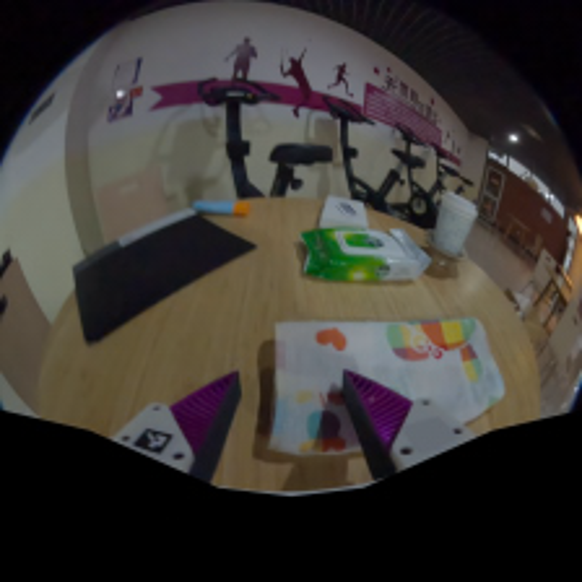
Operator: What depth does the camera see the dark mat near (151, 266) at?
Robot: 0.317 m
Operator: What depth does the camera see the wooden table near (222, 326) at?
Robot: 0.251 m
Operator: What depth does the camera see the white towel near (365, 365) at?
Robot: 0.205 m
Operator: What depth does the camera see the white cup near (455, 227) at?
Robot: 0.352 m
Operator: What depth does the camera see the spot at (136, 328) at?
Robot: 0.229 m
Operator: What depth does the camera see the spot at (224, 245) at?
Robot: 0.385 m
